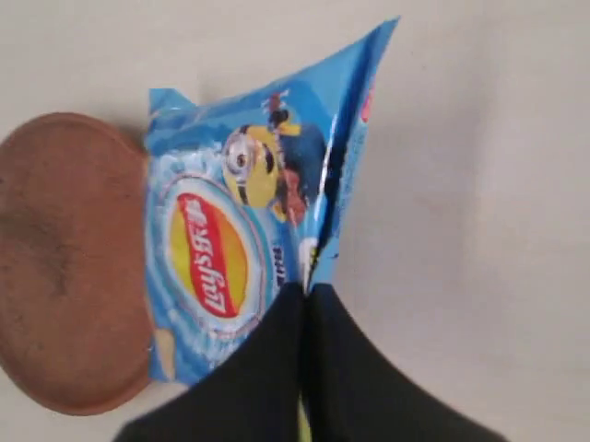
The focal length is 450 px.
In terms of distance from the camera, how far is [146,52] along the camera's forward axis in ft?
0.73

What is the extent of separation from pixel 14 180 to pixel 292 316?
8.52 inches

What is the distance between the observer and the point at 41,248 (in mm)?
244

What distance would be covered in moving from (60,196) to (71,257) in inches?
1.26

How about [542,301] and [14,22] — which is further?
[14,22]

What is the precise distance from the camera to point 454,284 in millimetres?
170

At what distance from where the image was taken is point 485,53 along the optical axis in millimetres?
161

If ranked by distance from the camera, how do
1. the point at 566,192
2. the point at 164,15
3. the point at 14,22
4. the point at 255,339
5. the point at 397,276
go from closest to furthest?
the point at 255,339
the point at 566,192
the point at 397,276
the point at 164,15
the point at 14,22

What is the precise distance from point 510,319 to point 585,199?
0.158 feet

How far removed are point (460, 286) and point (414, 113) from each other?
67 mm

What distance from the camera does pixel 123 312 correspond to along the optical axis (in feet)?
0.73

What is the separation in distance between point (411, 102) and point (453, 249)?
5.7 cm

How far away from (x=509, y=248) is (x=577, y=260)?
0.02m

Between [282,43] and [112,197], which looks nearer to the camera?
[282,43]

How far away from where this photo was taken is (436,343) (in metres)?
0.17

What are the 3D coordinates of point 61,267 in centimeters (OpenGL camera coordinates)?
(-12.1, -3.4, -23.9)

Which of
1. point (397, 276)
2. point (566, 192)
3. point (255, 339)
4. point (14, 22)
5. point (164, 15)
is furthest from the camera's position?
point (14, 22)

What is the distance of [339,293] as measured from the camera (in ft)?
0.62

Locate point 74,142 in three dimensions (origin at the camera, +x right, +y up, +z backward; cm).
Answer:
(-11.0, 3.0, -22.9)

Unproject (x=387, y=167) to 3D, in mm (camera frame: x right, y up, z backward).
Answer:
(37, 14, -178)

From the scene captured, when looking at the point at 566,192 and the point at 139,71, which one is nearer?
the point at 566,192

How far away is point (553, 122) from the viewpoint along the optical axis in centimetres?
15.4

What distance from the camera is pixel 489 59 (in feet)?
0.53
